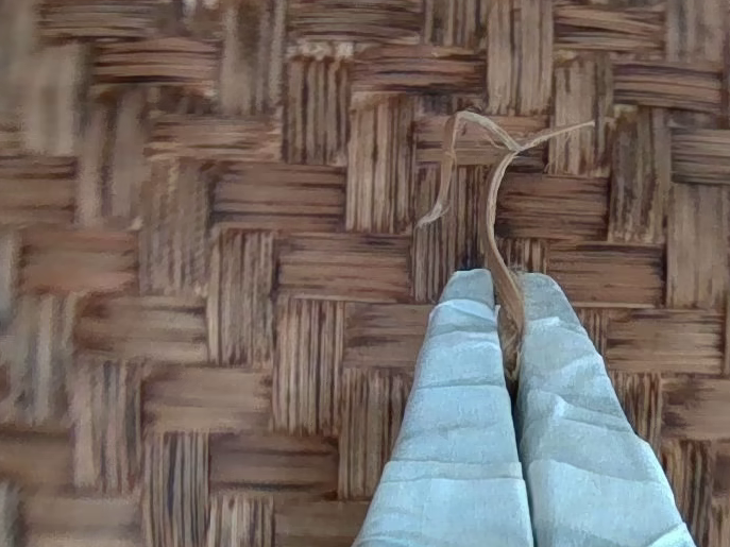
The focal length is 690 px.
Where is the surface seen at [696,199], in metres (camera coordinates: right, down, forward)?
(0.079, -0.018, 0.157)

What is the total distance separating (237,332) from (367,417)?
0.121 ft

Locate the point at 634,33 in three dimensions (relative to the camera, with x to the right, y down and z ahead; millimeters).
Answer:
(63, -56, 158)

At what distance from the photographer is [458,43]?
15.9 cm

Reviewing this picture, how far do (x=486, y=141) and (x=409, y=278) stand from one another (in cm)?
3.6

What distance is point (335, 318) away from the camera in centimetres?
16.6

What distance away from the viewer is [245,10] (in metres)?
0.16

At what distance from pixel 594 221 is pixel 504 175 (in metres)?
0.02

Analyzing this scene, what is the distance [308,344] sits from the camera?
16.6cm

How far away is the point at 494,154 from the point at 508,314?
0.05 m

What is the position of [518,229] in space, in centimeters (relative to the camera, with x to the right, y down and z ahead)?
(3.6, -1.0, 15.9)

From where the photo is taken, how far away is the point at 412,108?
0.16 meters

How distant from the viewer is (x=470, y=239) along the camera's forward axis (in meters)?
0.16

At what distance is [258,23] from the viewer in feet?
0.53

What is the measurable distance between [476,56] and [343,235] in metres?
0.05

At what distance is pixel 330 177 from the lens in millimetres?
164

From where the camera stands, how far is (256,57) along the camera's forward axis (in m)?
0.16
